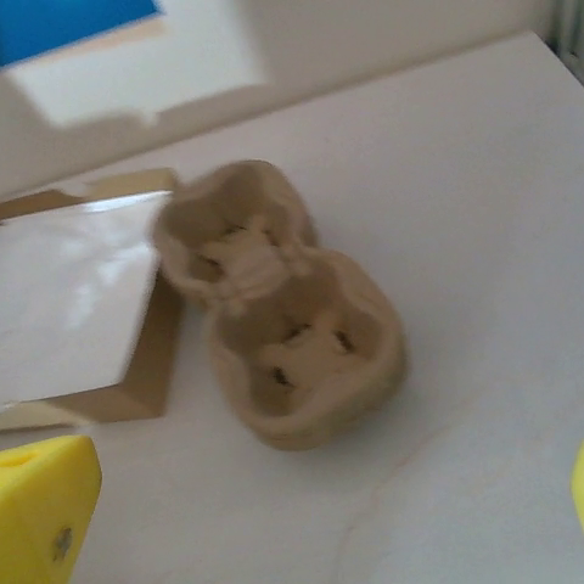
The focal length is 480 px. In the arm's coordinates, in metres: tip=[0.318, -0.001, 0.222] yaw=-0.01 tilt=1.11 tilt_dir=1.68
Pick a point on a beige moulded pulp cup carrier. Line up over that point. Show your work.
Beige moulded pulp cup carrier: at (282, 316)
Where the gripper would land: (419, 575)
Offset right in the picture ≈ -0.068 m
Offset up in the picture ≈ 0.139 m
Picture right, in the arm's axes = (cos(yaw), sin(yaw)) = (cos(-0.01), sin(-0.01)) = (1.000, -0.010)
Picture up, in the arm's axes = (-sin(yaw), cos(yaw)) = (0.010, 1.000)
Move = offset right × picture right + offset up × picture up = -0.068 × (1.000, -0.010) + 0.139 × (0.010, 1.000) = (-0.067, 0.140) m
New position = tip + move = (0.318, -0.001) + (-0.067, 0.140) = (0.251, 0.139) m
Distance to move = √((-0.067)² + 0.140²) = 0.155 m
Lined up before the move (within 0.02 m)? 0.155 ≥ 0.02, so no
